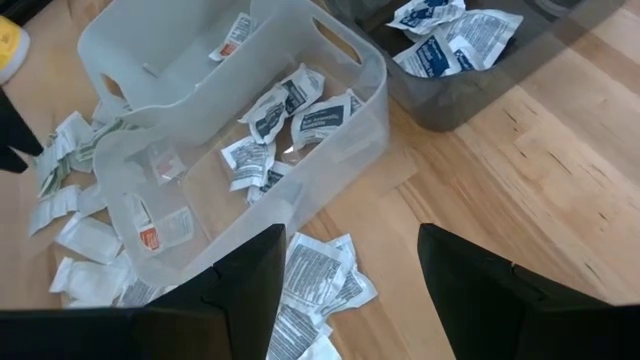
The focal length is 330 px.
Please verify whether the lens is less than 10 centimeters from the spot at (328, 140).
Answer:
nope
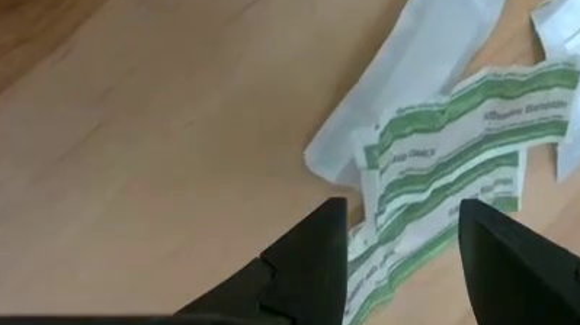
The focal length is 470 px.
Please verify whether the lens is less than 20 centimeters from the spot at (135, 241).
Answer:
yep
